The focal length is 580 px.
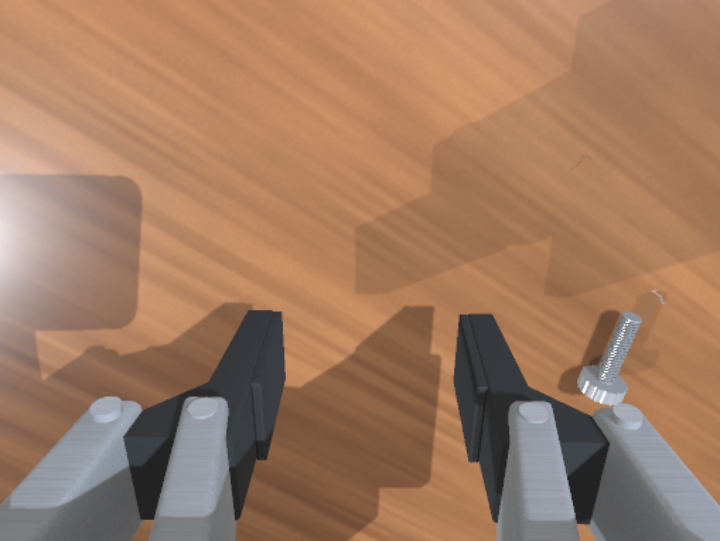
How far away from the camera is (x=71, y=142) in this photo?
131mm

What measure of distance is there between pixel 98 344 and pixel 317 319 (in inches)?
2.30

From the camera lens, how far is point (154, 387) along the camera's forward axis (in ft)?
0.532

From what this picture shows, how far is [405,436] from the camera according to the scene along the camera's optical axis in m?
0.169

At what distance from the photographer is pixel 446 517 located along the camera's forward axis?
18.4 cm

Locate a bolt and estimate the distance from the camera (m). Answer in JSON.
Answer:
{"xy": [606, 374], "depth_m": 0.148}

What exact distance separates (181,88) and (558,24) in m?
0.081

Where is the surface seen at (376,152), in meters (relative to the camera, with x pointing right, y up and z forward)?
(0.004, 0.027, 0.130)

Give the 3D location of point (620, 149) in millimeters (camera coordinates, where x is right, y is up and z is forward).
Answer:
(59, 28, 128)

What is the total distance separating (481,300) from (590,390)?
36 millimetres

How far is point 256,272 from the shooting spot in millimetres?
145

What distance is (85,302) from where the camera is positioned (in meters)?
0.150

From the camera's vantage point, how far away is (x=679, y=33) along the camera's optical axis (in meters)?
0.117

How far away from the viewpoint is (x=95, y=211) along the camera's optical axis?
0.455 ft
